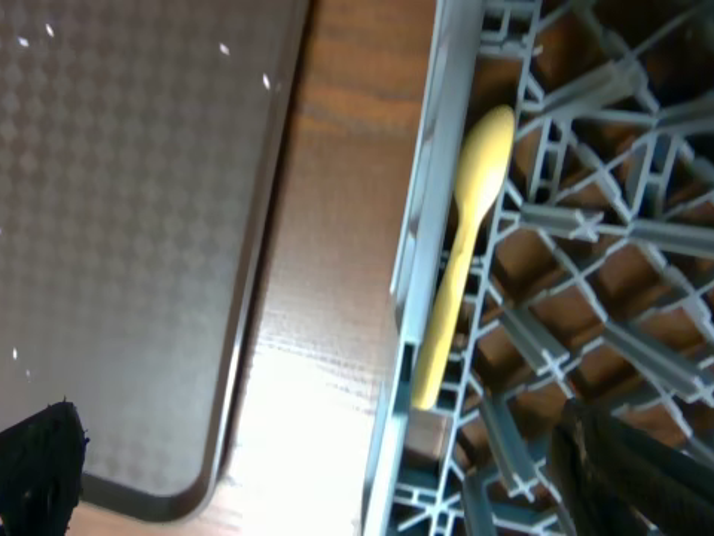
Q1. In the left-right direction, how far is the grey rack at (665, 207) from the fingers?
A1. Right 17.6 centimeters

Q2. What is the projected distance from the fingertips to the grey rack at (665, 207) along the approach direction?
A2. 15.8 centimeters

